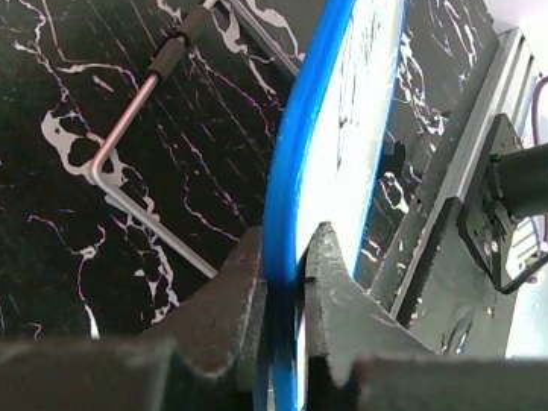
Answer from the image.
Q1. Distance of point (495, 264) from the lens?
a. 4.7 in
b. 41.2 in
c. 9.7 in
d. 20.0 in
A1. d. 20.0 in

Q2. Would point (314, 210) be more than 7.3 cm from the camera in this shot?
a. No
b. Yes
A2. b. Yes

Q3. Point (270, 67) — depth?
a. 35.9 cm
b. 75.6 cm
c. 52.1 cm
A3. a. 35.9 cm

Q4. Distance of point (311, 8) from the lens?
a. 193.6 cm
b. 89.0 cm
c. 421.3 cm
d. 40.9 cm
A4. d. 40.9 cm

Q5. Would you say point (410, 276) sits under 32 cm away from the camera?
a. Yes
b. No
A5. b. No

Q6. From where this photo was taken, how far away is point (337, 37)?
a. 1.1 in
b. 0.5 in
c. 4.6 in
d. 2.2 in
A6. c. 4.6 in

